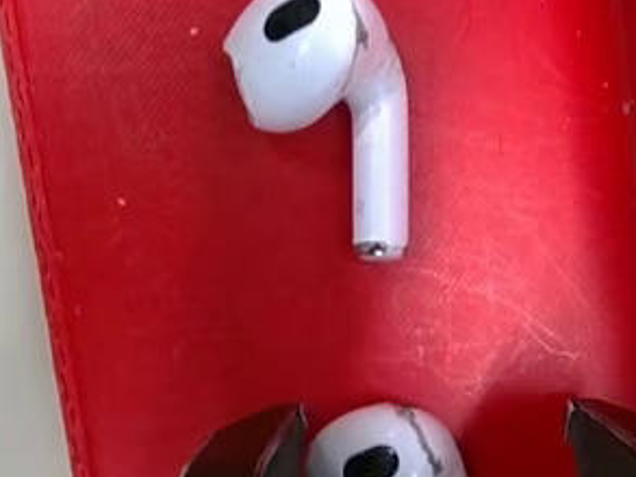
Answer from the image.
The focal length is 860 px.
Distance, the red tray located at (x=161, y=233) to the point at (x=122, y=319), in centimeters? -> 1.1 centimeters
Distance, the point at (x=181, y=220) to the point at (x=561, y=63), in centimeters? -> 5.0 centimeters
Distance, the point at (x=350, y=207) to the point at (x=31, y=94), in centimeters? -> 3.9 centimeters
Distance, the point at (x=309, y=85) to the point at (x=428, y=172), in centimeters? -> 2.1 centimeters
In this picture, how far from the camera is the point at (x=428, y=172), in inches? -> The depth is 4.1 inches.
